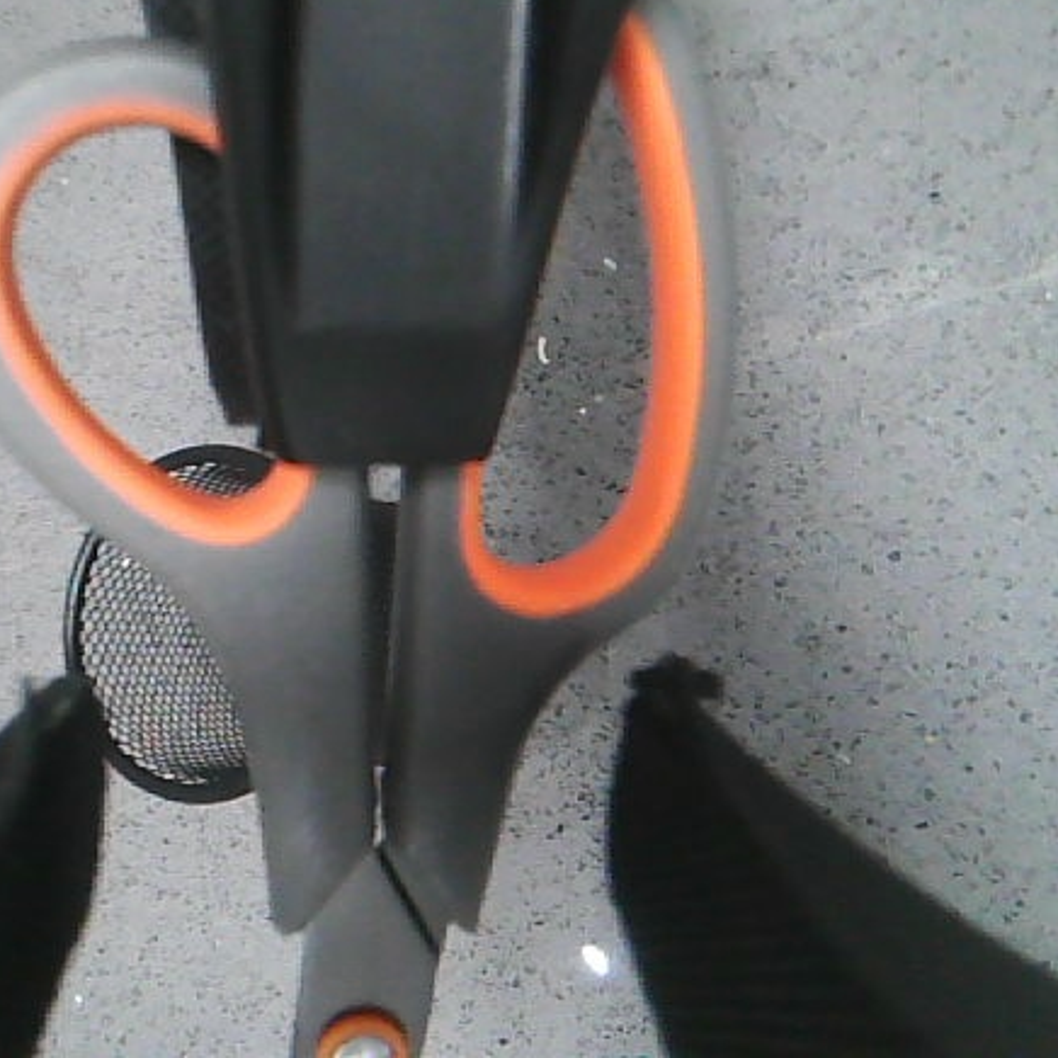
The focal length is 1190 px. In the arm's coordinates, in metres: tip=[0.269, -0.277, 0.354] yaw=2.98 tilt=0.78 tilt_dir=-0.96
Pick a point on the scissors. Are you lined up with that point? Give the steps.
Scissors: at (362, 624)
Going straight down, the gripper lands at: (431, 757)
Error right in the picture ≈ -0.003 m
Error up in the picture ≈ 0.014 m
Picture right, in the arm's axes = (cos(yaw), sin(yaw)) = (cos(2.98), sin(2.98)) = (-0.987, 0.161)
Picture up, in the arm's axes = (-sin(yaw), cos(yaw)) = (-0.161, -0.987)
Move = error right * picture right + error up * picture up = -0.003 * (-0.987, 0.161) + 0.014 * (-0.161, -0.987) = (0.001, -0.014) m
Goal = tip + move = (0.269, -0.277) + (0.001, -0.014) = (0.270, -0.291) m
Length of the move = sqrt(0.001^2 + (-0.014)^2) = 0.014 m
Lined up (within 0.02 m)? 0.014 < 0.02, so yes
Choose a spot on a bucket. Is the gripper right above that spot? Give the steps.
Bucket: at (156, 670)
Going straight down, the gripper lands at: (431, 757)
Error right in the picture ≈ -0.168 m
Error up in the picture ≈ 0.001 m
Picture right, in the arm's axes = (cos(yaw), sin(yaw)) = (cos(2.98), sin(2.98)) = (-0.987, 0.161)
Picture up, in the arm's axes = (-sin(yaw), cos(yaw)) = (-0.161, -0.987)
Move = error right * picture right + error up * picture up = -0.168 * (-0.987, 0.161) + 0.001 * (-0.161, -0.987) = (0.166, -0.028) m
Goal = tip + move = (0.269, -0.277) + (0.166, -0.028) = (0.435, -0.305) m
Length of the move = sqrt(0.166^2 + (-0.028)^2) = 0.168 m
Lined up (within 0.02 m)? 0.168 >= 0.02, so no
